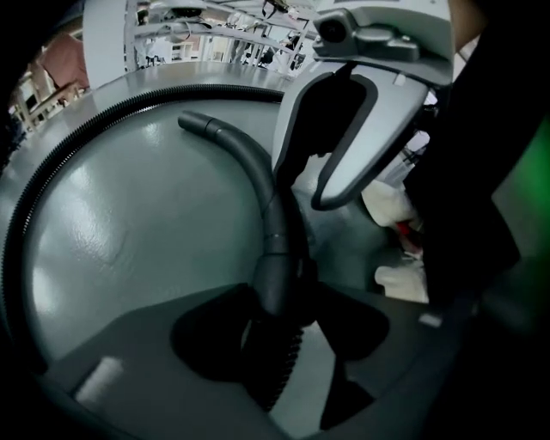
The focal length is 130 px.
At which pixel can you see the curved dark grey wand, and how far away, in centimetres? -> (244, 159), 13 cm
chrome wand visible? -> No.
Pick the farther one: point (285, 139) or point (306, 198). Tell me briefly. -> Point (306, 198) lies farther out.
Please give distance of point (199, 163) from point (172, 149). In centimetres, please. Roughly is fine. Tell me briefly. -> About 6 cm, straight-line.
